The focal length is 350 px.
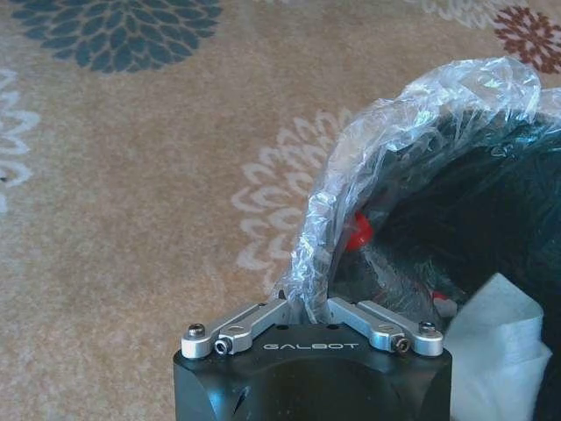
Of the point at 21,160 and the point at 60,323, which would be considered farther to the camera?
the point at 21,160

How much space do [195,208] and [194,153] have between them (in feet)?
0.33

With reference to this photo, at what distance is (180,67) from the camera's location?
633 millimetres

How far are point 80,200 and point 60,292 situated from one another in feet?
0.45

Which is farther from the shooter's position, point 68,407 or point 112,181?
point 112,181

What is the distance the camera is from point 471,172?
0.21m

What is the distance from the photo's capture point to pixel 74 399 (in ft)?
1.38

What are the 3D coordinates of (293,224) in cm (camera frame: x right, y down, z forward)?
(1.8, 1.3, 55.3)

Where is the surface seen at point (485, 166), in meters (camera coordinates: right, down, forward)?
(0.125, -0.030, 0.211)

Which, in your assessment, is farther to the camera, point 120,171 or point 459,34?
point 459,34

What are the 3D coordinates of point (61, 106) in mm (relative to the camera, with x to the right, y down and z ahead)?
(-364, -180, 565)

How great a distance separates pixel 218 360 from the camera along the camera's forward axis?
0.408 ft

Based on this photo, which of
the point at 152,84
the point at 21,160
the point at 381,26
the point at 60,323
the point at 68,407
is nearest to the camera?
the point at 68,407

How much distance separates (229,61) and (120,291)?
1.490 feet

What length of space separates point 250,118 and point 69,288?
388 millimetres

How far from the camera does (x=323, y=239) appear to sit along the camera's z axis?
0.16 m

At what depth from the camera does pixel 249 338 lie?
0.13 metres

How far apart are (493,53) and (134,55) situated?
2.547 ft

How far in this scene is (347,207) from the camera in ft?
0.54

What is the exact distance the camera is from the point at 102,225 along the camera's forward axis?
19.88 inches

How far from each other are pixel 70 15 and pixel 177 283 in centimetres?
54.8

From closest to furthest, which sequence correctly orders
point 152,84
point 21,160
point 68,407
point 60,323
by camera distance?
point 68,407 → point 60,323 → point 21,160 → point 152,84

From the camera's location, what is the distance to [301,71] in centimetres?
67.5
